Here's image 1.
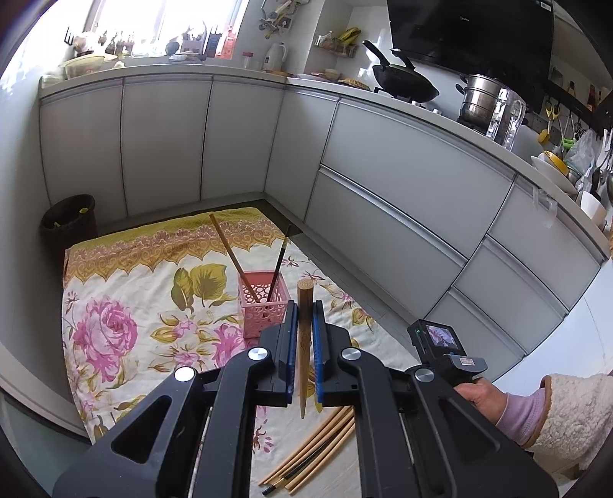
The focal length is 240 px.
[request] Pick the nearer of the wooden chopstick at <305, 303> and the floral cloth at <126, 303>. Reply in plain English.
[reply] Looks like the wooden chopstick.
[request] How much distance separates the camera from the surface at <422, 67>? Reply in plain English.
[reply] It's roughly 911 millimeters from the lens.
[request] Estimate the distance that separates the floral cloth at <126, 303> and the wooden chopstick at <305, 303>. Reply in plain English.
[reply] 425 millimeters or so.
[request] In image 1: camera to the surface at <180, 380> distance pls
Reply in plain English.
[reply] About 61 millimeters from the camera.
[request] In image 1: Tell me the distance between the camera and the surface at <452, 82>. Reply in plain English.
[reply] Maybe 832 millimeters.
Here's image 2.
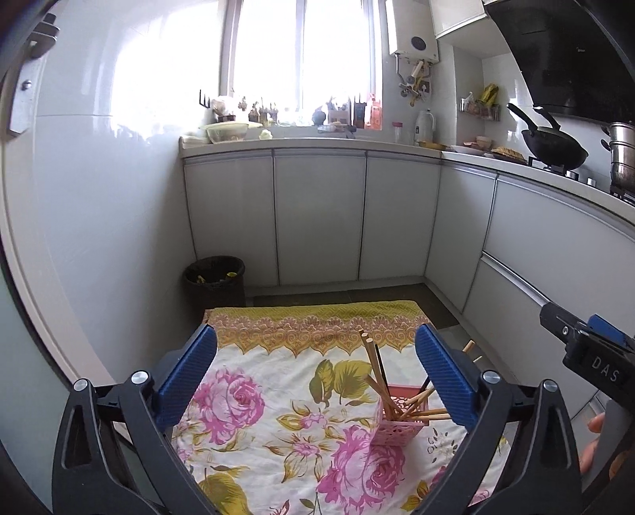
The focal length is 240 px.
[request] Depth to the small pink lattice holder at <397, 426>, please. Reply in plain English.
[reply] The camera is 281 millimeters from the small pink lattice holder at <397, 426>.
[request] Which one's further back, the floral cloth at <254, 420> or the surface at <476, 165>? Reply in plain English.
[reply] The surface at <476, 165> sits farther back.
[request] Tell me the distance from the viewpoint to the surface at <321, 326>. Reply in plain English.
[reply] The depth is 598 millimeters.
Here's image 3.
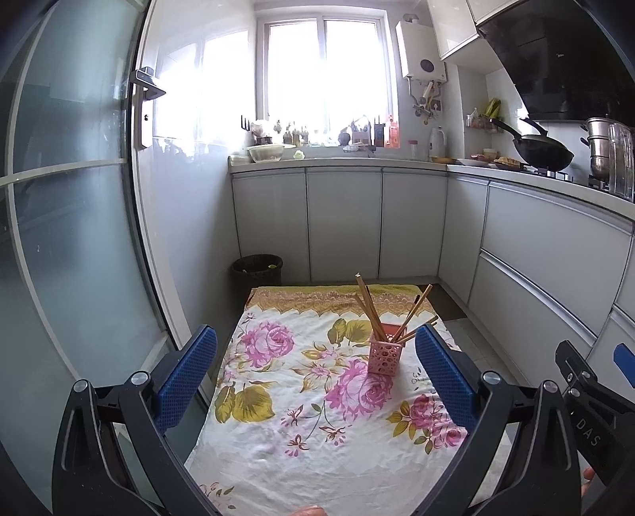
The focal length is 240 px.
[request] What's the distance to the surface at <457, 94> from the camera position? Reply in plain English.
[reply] The depth is 1230 millimeters.
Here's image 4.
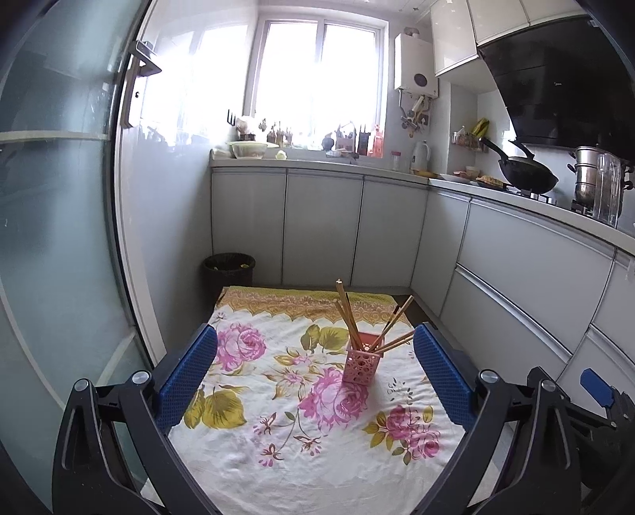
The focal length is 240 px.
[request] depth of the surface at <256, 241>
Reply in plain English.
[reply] 1290 millimeters from the camera.
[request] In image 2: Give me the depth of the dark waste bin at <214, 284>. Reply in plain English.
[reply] It's 810 millimeters away.
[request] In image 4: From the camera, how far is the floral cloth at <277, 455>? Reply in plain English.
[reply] The floral cloth at <277, 455> sits about 311 millimeters away.
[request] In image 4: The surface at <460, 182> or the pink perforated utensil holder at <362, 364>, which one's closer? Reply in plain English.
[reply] The pink perforated utensil holder at <362, 364> is nearer.
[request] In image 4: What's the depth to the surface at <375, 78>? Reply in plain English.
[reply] Its depth is about 1571 millimeters.
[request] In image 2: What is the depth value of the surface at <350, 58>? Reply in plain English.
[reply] Approximately 1281 millimeters.
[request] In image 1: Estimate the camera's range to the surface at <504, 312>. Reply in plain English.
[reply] 556 millimeters.
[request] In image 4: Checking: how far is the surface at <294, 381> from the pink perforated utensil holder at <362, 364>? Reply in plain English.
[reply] Roughly 154 millimeters.
